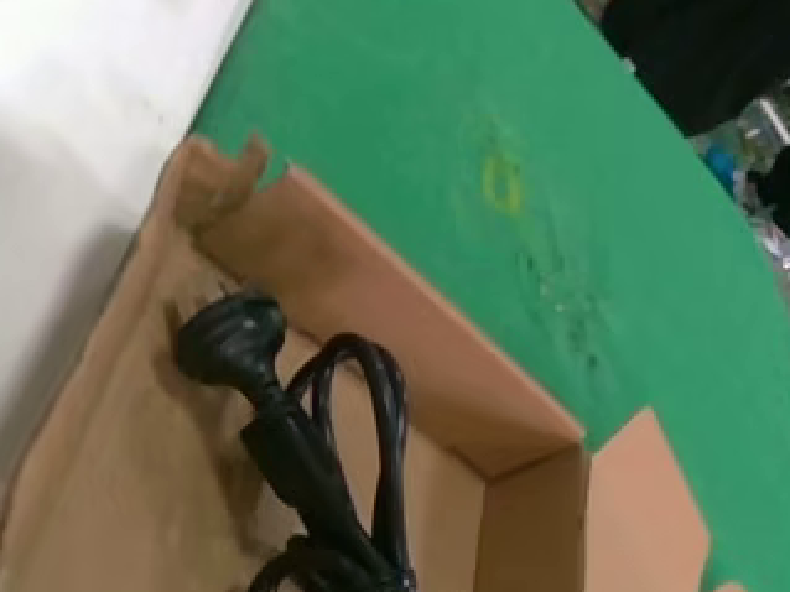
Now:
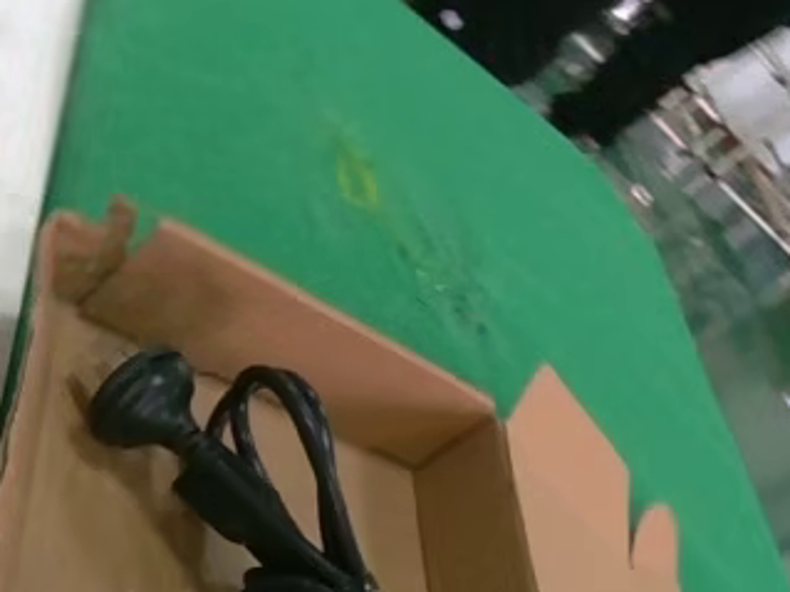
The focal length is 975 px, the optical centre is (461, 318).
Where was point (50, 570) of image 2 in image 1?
[101, 484]
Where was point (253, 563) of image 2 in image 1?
[300, 530]
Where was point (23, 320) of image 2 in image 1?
[136, 236]
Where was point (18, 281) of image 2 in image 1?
[145, 200]
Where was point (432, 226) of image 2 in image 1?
[566, 245]
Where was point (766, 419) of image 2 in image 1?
out of view
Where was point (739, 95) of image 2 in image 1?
out of view
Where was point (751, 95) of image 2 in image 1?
out of view
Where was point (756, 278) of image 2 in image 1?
out of view
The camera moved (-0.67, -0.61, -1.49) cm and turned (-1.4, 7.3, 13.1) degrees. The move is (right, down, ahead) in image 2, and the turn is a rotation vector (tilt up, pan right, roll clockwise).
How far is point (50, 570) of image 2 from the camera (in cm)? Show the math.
Match in image 1: (101, 484)
Lens distortion: small
Without the rotation = (101, 484) rotated by (1.4, -7.3, -13.1) degrees = (3, 564)
Disparity in x = 3 - 50 = -47 px
Pixels from centre = 3 - 461 = -458 px
Depth = (focal length · move right - pixels from centre · move ahead) / disparity = (975 · (-0.67) - (-458) · (-1.49)) / (-47) = (-653.25 - 682.42) / (-47) = -1335.67 / (-47) = 28.4 cm
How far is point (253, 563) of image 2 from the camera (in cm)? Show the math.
Match in image 1: (300, 530)
Lens distortion: small
Without the rotation = (300, 530) rotated by (1.4, -7.3, -13.1) degrees = (223, 556)
Disparity in x = 223 - 253 = -30 px
Pixels from centre = 223 - 461 = -238 px
Depth = (focal length · move right - pixels from centre · move ahead) / disparity = (975 · (-0.67) - (-238) · (-1.49)) / (-30) = (-653.25 - 354.62) / (-30) = -1007.87 / (-30) = 33.6 cm
